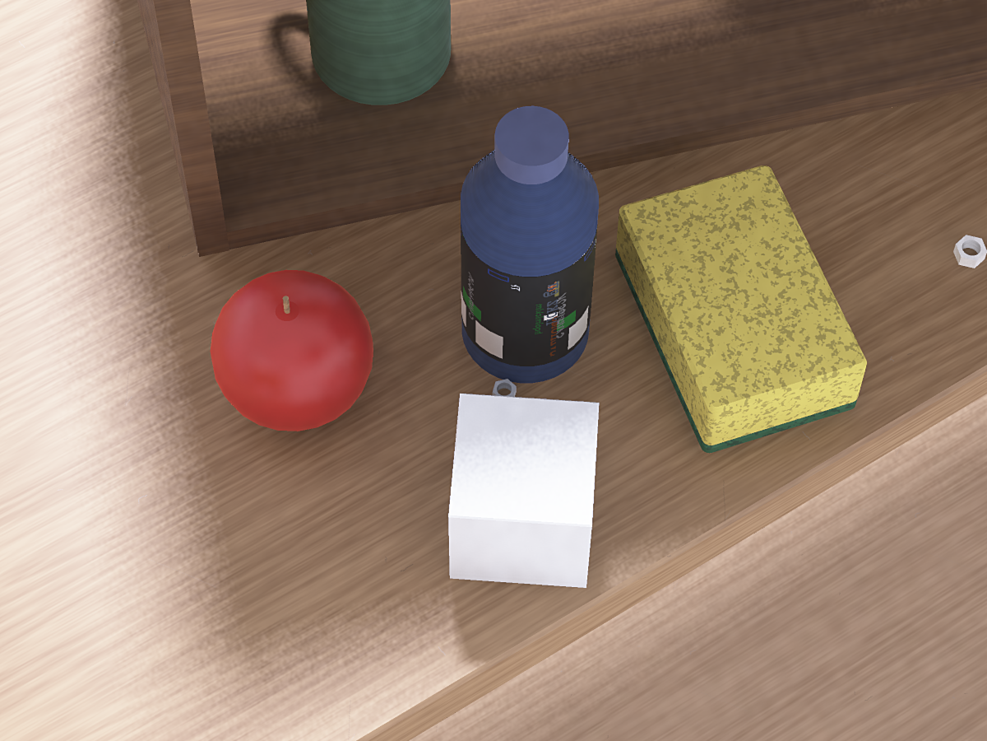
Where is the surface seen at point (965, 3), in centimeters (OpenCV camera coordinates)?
(23.2, -18.0, 119.3)

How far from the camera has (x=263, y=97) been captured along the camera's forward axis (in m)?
1.16

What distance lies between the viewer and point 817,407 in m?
1.08

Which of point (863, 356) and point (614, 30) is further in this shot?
point (614, 30)

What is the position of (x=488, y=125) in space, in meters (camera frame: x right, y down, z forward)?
(-0.002, -0.116, 1.153)

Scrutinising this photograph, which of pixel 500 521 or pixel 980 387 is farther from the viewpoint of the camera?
pixel 980 387

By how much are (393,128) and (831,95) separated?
21.0 cm

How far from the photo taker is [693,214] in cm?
109.9

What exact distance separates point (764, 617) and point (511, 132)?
0.90 metres

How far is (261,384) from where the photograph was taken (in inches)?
40.85

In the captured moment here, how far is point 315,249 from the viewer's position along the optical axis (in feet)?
3.72

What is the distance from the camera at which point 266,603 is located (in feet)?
3.42

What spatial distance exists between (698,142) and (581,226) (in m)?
0.17

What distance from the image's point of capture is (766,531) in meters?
1.85

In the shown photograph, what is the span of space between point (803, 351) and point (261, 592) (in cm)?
25.7

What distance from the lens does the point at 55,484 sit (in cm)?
107.0

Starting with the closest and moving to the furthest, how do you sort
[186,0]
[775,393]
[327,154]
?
[186,0] → [775,393] → [327,154]
